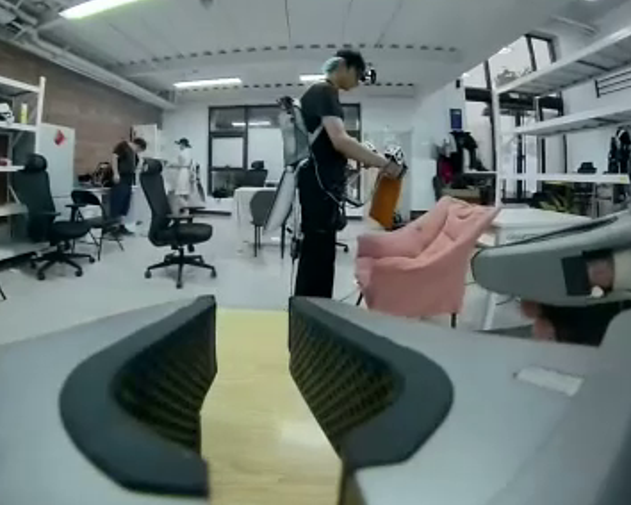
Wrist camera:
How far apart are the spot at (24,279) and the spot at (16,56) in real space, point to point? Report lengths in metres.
2.64
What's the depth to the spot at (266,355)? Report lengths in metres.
0.47
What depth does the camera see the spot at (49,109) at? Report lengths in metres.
2.02
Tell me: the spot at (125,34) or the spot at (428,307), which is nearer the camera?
spot at (428,307)
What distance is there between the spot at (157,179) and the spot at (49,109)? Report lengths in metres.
2.14
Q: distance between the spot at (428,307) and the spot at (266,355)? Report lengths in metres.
1.22
